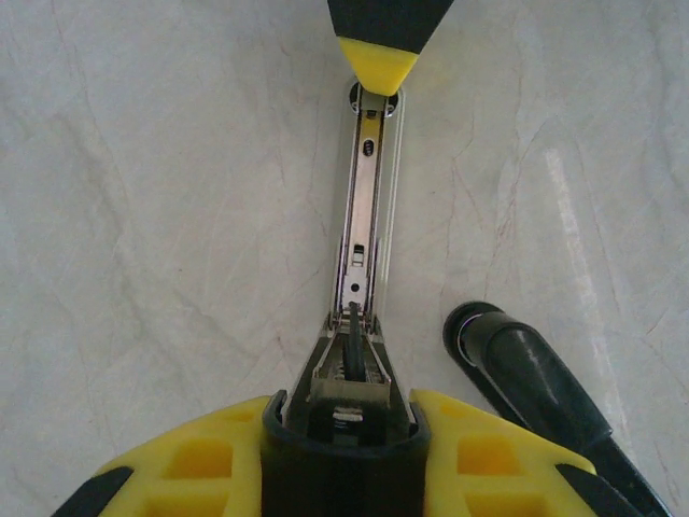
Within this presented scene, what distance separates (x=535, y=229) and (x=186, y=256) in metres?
0.201

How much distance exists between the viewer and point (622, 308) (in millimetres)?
226

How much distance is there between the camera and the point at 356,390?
0.074 metres

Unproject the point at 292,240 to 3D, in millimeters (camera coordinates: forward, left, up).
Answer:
(245, 27, 11)

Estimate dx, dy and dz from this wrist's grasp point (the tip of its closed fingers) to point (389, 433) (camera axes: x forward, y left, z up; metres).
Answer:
(-0.020, -0.008, 0.005)

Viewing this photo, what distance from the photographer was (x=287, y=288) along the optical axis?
24.2 centimetres

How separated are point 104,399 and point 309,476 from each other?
23.1 centimetres

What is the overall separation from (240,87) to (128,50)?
8.0 cm

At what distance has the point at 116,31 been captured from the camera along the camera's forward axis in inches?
10.62

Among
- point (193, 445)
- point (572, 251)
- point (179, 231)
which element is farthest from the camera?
point (179, 231)

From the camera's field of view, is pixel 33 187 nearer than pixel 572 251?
No

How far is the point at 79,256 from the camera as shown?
0.255m

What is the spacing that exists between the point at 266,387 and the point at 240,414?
0.164 m

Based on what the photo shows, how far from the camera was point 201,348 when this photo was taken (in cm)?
24.3

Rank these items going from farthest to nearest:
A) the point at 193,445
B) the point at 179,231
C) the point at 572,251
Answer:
the point at 179,231 → the point at 572,251 → the point at 193,445

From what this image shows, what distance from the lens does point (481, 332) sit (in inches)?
7.22

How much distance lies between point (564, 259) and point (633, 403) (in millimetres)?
83

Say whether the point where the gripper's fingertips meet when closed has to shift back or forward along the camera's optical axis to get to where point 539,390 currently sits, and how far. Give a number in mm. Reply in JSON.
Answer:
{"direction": "forward", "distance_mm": 76}

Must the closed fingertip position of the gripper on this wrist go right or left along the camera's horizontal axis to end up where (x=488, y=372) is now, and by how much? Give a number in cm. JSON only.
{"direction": "right", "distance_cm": 6.3}

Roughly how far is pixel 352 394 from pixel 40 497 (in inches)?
10.53

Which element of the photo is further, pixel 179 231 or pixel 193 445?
pixel 179 231

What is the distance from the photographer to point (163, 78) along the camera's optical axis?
0.263 meters

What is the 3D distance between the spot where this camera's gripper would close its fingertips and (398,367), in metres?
0.146

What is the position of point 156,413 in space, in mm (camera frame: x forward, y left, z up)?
(241, 104, -88)

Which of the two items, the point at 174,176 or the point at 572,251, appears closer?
the point at 572,251

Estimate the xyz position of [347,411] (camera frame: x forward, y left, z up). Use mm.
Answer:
(73, -2, -26)

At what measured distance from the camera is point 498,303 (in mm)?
232
